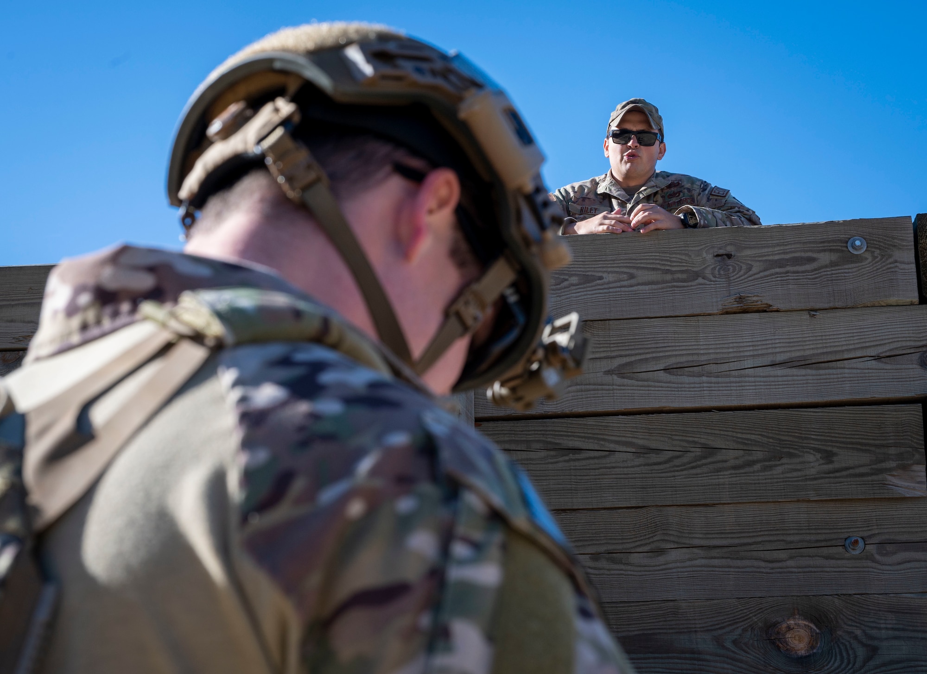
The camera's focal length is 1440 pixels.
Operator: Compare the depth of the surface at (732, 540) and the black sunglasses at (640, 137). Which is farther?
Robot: the black sunglasses at (640, 137)
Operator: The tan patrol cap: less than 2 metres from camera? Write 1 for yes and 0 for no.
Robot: 0
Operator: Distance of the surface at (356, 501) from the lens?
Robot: 1.91 metres
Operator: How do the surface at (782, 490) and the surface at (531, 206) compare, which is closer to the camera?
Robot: the surface at (531, 206)
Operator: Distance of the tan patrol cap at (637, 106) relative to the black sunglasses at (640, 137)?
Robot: 0.09 metres
